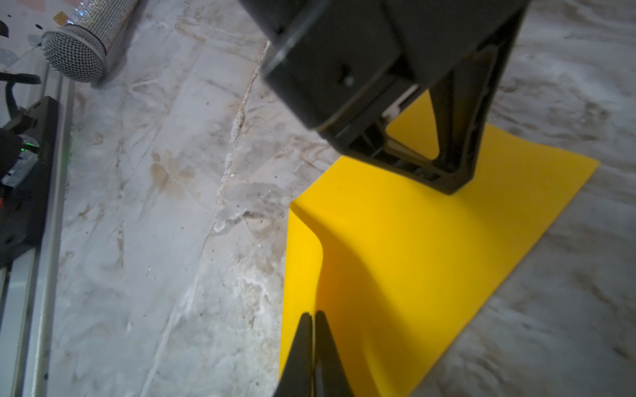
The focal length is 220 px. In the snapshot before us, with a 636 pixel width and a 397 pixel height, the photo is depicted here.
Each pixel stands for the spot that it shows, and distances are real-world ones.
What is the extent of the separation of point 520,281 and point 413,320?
0.158 feet

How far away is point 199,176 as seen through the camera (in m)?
0.17

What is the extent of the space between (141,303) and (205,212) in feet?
0.21

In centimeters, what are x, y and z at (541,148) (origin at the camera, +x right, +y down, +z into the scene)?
(11.3, -2.3, 11.1)

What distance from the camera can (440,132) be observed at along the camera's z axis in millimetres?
104

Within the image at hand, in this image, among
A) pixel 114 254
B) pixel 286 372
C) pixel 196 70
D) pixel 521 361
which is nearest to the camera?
pixel 286 372

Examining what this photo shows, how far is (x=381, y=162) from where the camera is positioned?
8.2 cm

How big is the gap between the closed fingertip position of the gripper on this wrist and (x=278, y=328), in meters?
0.03

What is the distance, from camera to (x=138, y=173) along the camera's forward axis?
18.9 cm

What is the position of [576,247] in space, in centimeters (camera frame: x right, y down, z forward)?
(11.3, 2.0, 9.5)

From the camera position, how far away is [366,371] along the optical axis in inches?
3.83

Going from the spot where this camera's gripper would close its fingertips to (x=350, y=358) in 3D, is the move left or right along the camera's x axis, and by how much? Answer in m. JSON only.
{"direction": "right", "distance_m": 0.018}

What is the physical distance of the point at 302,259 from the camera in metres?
0.12

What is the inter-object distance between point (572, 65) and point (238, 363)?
0.24 metres

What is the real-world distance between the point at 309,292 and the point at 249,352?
0.04m

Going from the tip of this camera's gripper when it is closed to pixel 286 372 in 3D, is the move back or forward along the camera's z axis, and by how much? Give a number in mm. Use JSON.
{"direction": "back", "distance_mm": 31}

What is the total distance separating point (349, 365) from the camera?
10.0cm

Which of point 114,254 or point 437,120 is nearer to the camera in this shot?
point 437,120

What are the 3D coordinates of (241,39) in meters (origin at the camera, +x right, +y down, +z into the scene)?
(-0.073, -0.148, 0.224)

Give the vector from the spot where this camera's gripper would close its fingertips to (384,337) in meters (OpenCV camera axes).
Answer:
(0.033, 0.009, 0.006)

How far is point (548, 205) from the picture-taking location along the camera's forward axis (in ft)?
0.33

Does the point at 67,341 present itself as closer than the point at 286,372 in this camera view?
No

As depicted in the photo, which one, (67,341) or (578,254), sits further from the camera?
(67,341)

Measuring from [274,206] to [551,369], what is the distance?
14.0 cm

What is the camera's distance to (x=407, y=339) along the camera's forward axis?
0.10m

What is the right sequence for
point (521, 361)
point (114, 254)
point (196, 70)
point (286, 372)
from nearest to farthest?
point (286, 372) < point (521, 361) < point (114, 254) < point (196, 70)

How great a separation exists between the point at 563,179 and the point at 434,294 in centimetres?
7.9
